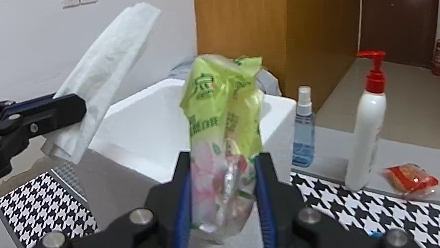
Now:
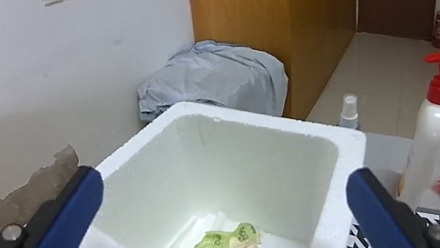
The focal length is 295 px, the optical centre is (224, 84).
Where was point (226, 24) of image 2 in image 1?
[228, 40]
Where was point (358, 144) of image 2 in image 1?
[288, 106]
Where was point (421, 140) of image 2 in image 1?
[359, 124]
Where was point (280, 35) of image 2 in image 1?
[277, 53]
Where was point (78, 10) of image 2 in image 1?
[92, 16]
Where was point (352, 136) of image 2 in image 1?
[286, 101]
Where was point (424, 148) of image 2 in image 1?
[361, 129]
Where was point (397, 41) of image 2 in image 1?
[397, 67]
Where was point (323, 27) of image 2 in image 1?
[321, 49]
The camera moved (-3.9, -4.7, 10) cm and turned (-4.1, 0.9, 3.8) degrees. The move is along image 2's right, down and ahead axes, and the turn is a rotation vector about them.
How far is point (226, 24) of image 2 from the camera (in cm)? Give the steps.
Match in image 1: (228, 40)
Lens distortion: small
With the camera's turn undone = (228, 40) rotated by (4.1, -0.9, -3.8) degrees = (220, 18)
Shift in x = 220 − 226 = -6 px, too small to triangulate
Depth by eye ≈ 156.0 cm
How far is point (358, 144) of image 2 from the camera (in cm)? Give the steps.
Match in image 1: (288, 106)
Lens distortion: too large to triangulate
Depth by eye ≈ 19.9 cm
